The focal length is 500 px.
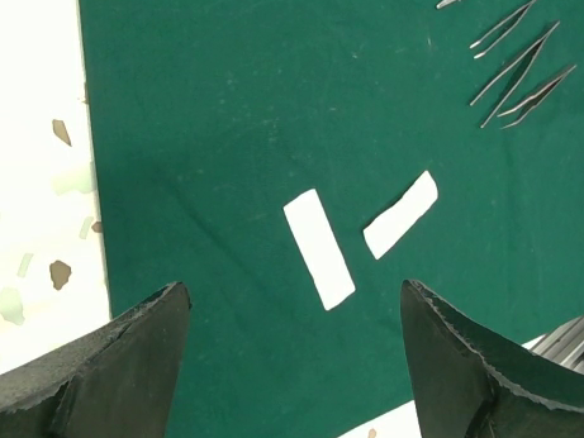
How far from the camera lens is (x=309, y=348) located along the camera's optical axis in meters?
0.290

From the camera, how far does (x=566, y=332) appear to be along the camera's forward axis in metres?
0.455

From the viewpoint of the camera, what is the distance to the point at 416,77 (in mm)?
320

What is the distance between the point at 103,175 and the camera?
0.728 ft

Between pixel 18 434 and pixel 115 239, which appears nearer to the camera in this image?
pixel 18 434

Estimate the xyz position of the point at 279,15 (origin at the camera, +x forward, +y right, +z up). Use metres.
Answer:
(0.262, -0.007, 0.109)

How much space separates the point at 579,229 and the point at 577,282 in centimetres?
5.1

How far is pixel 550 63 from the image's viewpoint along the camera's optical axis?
0.405 metres

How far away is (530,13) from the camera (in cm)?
38.5

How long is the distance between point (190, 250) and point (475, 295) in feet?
0.757

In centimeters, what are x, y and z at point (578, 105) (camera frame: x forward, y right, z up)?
(43.5, 26.4, 10.5)

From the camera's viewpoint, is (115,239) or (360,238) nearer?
(115,239)

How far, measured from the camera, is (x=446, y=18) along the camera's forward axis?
0.332 metres

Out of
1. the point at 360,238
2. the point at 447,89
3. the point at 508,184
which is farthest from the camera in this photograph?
the point at 508,184

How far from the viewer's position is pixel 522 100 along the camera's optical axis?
385 millimetres

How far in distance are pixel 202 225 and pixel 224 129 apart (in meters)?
0.050

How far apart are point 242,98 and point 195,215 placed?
65 millimetres

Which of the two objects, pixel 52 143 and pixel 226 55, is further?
pixel 226 55

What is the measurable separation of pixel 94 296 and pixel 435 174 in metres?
0.227

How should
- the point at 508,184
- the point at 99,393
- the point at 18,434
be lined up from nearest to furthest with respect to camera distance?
the point at 18,434 → the point at 99,393 → the point at 508,184

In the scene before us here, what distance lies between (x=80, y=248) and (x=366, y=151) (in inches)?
6.66

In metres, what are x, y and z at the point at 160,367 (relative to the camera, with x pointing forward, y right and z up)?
(0.122, -0.032, -0.036)

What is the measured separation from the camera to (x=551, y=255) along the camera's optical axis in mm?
427
